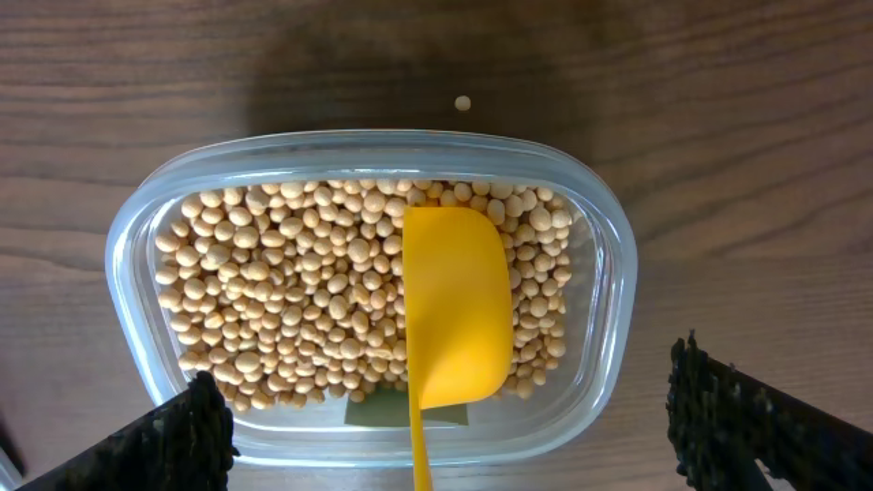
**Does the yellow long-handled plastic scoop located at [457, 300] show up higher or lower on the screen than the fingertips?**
higher

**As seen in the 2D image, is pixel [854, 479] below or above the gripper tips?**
below

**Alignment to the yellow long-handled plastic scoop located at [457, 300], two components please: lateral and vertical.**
0.7 centimeters to the right and 0.0 centimeters up

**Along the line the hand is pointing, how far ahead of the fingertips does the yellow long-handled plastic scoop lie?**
4.2 centimeters

